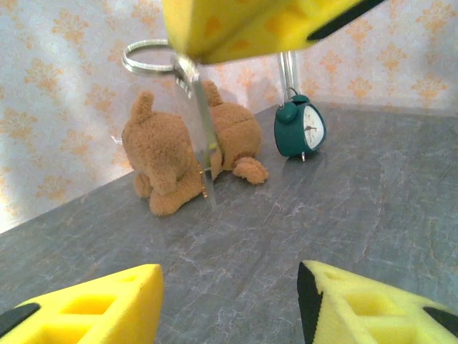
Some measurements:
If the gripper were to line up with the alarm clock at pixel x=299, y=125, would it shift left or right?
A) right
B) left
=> A)
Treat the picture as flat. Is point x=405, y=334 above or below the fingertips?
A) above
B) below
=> B)
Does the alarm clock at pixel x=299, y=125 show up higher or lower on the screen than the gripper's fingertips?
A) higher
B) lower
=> A)
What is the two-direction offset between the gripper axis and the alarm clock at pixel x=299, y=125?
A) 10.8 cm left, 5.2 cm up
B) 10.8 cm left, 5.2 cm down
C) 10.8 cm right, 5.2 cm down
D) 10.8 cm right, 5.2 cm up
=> C)
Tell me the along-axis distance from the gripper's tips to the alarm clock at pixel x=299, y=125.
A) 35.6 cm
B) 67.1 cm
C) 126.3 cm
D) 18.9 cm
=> A)
